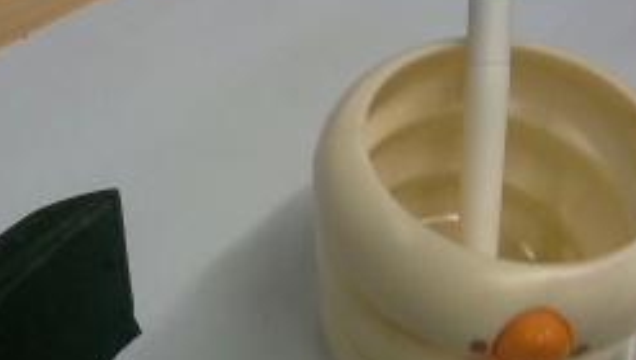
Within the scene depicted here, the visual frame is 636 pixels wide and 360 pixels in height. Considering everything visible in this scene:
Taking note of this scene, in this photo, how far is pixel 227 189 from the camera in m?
0.258

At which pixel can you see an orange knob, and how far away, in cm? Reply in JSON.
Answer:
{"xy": [531, 345], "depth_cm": 11.4}

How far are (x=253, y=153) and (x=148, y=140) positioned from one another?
53mm

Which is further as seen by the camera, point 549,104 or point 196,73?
point 196,73

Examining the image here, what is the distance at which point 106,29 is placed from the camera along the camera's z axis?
336 millimetres

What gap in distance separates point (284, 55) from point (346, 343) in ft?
0.608

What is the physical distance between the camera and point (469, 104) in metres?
0.161

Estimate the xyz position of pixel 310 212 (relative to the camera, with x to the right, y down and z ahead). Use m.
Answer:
(-0.003, 0.014, 0.249)

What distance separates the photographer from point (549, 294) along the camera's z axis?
0.115m

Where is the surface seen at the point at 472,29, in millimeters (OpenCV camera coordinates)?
(44, -42, 155)

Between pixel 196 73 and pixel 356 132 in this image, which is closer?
pixel 356 132

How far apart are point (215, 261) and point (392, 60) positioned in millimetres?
118

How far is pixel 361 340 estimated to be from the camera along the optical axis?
16.1 cm

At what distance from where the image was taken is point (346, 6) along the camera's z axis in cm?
34.7

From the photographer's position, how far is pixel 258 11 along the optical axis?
0.345 m

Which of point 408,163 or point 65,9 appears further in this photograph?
point 65,9

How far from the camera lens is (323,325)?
0.667 ft

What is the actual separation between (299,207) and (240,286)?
46mm
